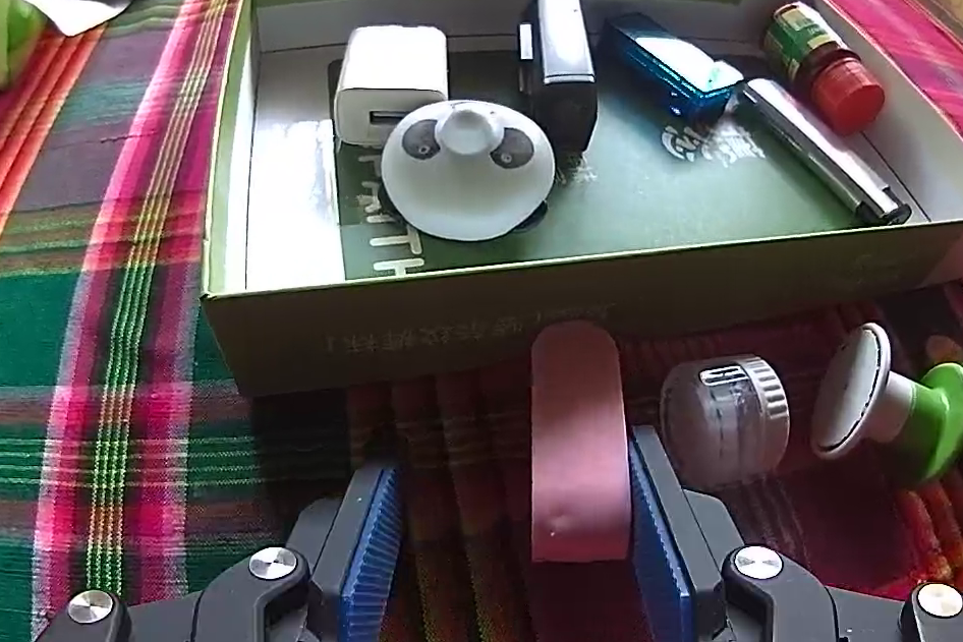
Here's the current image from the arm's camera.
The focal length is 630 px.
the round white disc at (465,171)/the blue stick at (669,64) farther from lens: The blue stick.
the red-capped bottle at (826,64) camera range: 21.6 centimetres.
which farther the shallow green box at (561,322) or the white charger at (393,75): The white charger.
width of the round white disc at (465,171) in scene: 4.6 centimetres.
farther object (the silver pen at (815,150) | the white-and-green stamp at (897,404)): The silver pen.
